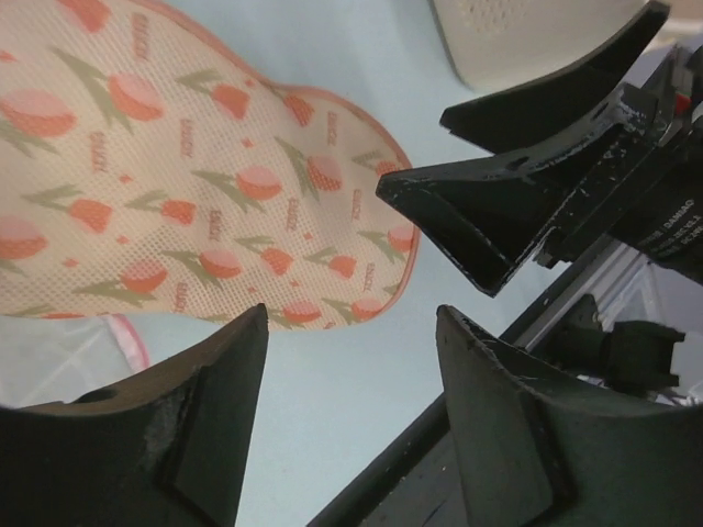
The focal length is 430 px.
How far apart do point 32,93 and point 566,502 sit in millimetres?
275

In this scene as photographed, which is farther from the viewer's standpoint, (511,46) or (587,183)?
(511,46)

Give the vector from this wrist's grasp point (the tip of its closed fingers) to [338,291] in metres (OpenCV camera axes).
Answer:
(-0.011, 0.001, 0.185)

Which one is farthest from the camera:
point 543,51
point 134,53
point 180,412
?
point 543,51

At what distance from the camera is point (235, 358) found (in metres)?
0.111

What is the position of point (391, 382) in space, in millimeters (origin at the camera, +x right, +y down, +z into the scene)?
(36, 115, 426)

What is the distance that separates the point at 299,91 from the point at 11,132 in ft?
0.529

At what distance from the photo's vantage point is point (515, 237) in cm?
19.6

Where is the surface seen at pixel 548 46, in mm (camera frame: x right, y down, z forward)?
(180, -205, 396)

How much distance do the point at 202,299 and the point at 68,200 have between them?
0.339 ft

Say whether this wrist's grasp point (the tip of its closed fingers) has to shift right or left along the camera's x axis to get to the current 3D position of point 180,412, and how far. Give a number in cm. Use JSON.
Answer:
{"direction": "left", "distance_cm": 3.0}

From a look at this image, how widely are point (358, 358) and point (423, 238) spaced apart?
143 mm

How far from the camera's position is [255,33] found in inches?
13.81

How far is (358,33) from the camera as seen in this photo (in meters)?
0.408

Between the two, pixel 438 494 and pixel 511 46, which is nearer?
pixel 511 46

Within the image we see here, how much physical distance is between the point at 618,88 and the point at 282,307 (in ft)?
0.817

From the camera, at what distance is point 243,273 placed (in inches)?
12.08

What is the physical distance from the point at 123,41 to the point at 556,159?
0.732 ft

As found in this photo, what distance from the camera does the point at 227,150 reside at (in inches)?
10.63

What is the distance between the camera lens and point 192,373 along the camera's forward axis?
88 millimetres

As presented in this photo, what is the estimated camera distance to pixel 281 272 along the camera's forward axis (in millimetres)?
314

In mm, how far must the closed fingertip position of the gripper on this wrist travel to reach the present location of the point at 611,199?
108

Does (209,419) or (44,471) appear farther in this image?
(209,419)

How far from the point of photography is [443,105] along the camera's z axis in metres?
0.470

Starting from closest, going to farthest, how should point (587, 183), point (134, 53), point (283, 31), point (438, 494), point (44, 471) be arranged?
point (44, 471) → point (587, 183) → point (134, 53) → point (283, 31) → point (438, 494)

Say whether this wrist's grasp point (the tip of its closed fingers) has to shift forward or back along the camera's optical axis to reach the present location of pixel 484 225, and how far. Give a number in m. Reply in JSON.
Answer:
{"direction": "forward", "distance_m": 0.053}

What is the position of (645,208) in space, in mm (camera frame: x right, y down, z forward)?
(124, -25, 182)
